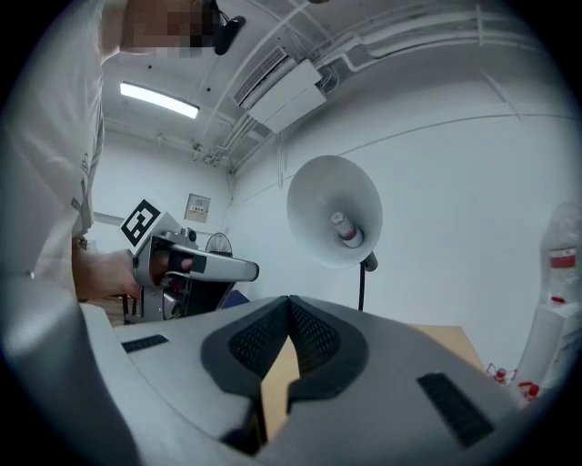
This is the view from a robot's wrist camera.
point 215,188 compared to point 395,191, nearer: point 395,191
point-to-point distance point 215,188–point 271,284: 2.4 m
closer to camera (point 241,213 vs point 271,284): point 271,284
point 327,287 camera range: 1.1 m
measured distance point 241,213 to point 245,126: 1.5 m
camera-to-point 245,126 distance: 1.8 m
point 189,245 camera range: 0.2 m
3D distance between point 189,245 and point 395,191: 1.2 m
